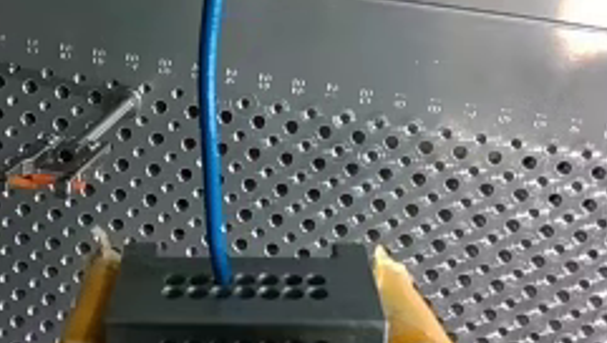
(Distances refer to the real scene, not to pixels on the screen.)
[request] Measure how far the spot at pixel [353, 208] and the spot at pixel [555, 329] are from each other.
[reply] 14.9 cm
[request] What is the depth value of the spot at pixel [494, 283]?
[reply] 48.5 cm
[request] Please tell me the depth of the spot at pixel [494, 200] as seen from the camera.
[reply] 46.6 cm
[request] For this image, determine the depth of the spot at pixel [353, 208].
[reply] 46.8 cm
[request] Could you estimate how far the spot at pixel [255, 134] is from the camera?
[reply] 45.4 cm
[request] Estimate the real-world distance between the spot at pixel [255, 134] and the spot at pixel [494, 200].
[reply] 14.8 cm
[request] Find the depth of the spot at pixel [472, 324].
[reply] 49.3 cm
